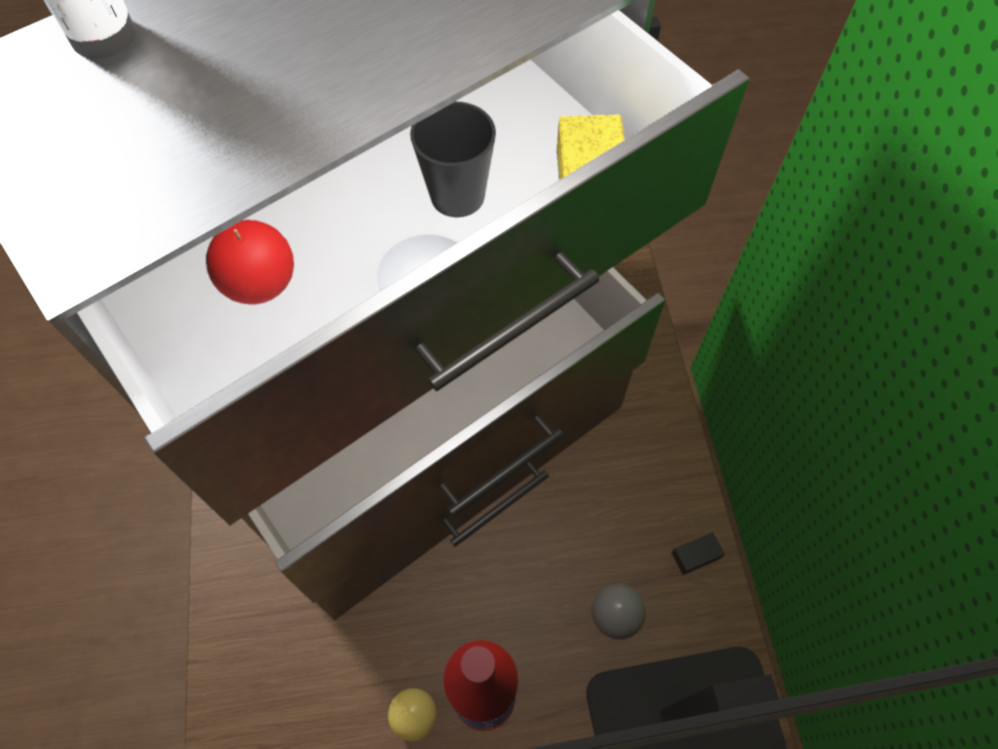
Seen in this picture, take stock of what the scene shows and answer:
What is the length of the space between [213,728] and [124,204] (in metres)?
0.697

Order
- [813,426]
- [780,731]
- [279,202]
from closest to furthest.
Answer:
[279,202], [780,731], [813,426]

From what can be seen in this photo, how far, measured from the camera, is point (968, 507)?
2.983ft

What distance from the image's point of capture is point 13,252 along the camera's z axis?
0.507 metres

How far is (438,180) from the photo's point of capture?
66.0 centimetres

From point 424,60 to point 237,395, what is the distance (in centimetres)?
28.6

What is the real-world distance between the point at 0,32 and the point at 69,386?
1.284 m

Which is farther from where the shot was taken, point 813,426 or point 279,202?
point 813,426

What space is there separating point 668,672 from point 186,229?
768 millimetres

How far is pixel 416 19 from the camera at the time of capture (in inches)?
23.81

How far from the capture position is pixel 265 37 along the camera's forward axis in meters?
0.596

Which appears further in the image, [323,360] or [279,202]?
[279,202]

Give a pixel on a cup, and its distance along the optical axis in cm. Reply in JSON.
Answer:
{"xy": [455, 143], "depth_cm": 70.0}

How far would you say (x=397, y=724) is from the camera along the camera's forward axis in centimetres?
91.4

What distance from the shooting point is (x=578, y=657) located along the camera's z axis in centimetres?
99.4

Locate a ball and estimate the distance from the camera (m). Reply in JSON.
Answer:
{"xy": [412, 714], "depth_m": 0.913}

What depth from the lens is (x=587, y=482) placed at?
1.099 metres

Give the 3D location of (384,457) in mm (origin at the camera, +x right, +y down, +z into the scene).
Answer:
(-135, 98, 939)

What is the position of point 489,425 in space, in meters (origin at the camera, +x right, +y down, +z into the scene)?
(-0.009, 0.052, 0.806)
